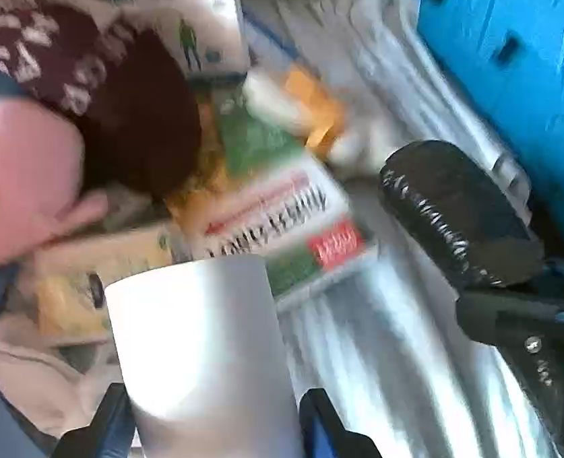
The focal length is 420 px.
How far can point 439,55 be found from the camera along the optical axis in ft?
1.26

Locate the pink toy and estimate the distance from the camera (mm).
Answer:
[0, 192], 169 mm

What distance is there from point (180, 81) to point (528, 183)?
0.27m

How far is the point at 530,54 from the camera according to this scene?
232mm

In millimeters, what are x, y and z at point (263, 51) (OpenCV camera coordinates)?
(-10, -139, 303)

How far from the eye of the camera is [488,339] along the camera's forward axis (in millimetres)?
118

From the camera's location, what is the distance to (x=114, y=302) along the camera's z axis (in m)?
0.10

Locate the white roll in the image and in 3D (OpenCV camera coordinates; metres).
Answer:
[215, 414], at (-0.015, 0.043, 0.088)

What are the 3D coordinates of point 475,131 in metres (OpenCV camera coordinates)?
(0.161, -0.084, 0.310)

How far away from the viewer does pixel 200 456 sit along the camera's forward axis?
85 mm

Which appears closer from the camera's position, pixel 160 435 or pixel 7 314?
pixel 160 435

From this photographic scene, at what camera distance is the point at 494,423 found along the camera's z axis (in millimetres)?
184

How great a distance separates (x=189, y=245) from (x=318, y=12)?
1.175 feet

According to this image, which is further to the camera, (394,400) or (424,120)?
(424,120)

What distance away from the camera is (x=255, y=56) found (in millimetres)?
299

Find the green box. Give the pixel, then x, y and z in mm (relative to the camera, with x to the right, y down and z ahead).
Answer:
[283,225], at (1, -2, 205)

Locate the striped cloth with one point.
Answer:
(404, 347)

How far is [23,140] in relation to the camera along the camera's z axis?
175mm

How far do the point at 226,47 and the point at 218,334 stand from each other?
0.805ft

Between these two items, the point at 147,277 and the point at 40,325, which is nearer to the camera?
the point at 147,277

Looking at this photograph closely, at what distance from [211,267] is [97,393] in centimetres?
11.5
